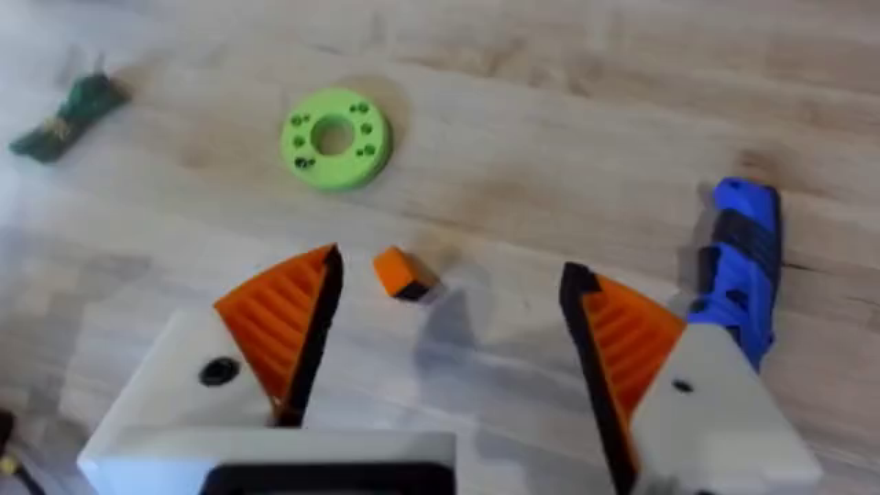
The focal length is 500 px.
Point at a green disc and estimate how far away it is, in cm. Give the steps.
Pixel: (337, 109)
Edge pixels: (300, 177), (373, 103)
Size in the image = sqrt((373 - 300)^2 + (177 - 103)^2) = 104 px
Physical size ≈ 8.5 cm
Distance from the camera = focal length * physical size / size in the image = 500 * 8.5 / 104 = 40.9 cm
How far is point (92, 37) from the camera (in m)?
0.479
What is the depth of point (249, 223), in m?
0.424
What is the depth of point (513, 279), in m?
0.393
